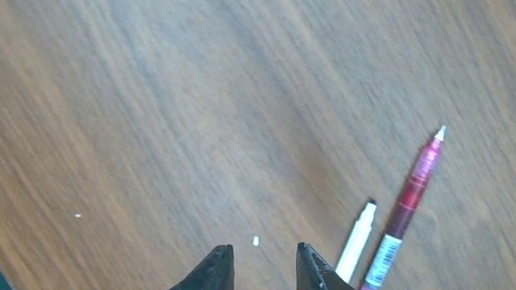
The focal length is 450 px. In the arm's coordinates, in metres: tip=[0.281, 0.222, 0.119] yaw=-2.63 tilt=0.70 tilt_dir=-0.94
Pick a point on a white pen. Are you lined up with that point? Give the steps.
White pen: pixel (363, 227)
Going straight down, the gripper lands at: (284, 198)
Gap right in the image ≈ 0.044 m
Gap up in the image ≈ -0.014 m
Image right, in the arm's axes = (cos(yaw), sin(yaw)) = (cos(-2.63), sin(-2.63)) = (-0.872, -0.490)
Image up, in the arm's axes = (-sin(yaw), cos(yaw)) = (0.490, -0.872)
Move = gap right · image right + gap up · image up = 0.044 · (-0.872, -0.490) + (-0.014) · (0.490, -0.872) = (-0.045, -0.009) m
Goal = tip + move = (0.281, 0.222) + (-0.045, -0.009) = (0.236, 0.213) m
Distance to move = √((-0.045)² + (-0.009)²) = 0.046 m
Lined up (within 0.02 m)? 0.046 ≥ 0.02, so no
